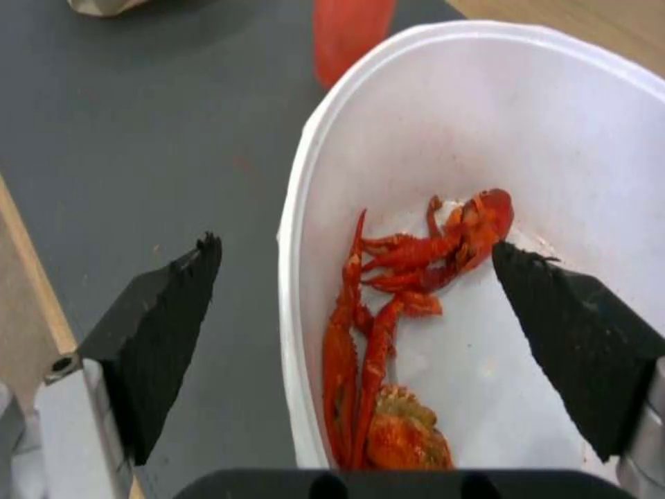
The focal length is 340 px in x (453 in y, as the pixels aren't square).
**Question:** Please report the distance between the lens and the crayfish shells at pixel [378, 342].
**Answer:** 6.8 in

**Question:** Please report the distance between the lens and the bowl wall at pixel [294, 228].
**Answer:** 4.5 in

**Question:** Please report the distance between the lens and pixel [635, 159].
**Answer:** 7.3 in

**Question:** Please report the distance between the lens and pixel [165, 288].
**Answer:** 3.4 in

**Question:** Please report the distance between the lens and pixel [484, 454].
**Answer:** 6.9 in

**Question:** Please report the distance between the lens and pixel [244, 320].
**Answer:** 7.8 in

